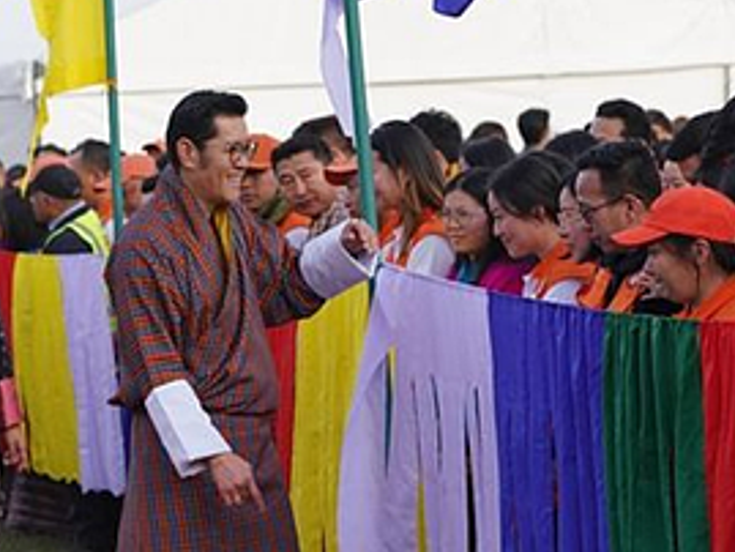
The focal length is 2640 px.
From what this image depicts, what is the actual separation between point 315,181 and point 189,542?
8.65 feet

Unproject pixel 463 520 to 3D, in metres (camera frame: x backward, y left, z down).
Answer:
(-6.94, -0.25, 0.64)

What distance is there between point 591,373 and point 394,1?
1366 cm

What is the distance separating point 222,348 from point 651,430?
1.64m

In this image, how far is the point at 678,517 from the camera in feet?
18.4

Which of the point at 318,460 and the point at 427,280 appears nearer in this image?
the point at 427,280

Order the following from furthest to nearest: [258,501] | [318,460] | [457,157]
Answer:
[457,157] → [318,460] → [258,501]

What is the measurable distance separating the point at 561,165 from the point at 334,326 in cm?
105

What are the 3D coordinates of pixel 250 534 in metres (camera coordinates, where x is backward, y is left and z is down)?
(-7.02, 0.31, 0.69)

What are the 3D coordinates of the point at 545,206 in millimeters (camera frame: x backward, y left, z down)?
(-7437, -497, -195)

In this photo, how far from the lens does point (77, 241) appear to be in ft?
39.6

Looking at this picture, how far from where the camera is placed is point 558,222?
7402 millimetres

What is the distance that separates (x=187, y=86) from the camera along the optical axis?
1903 cm

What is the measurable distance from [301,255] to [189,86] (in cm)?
1207

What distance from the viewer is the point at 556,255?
7395 millimetres

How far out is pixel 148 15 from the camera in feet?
62.2

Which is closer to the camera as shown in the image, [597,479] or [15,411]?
[597,479]

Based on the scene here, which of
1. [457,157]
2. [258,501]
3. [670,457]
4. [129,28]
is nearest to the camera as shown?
[670,457]

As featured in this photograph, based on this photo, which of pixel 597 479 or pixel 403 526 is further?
pixel 403 526

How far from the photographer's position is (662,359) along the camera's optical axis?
18.4ft

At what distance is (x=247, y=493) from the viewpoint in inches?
270

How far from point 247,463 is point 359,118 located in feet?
3.46

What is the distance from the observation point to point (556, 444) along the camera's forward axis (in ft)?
20.5
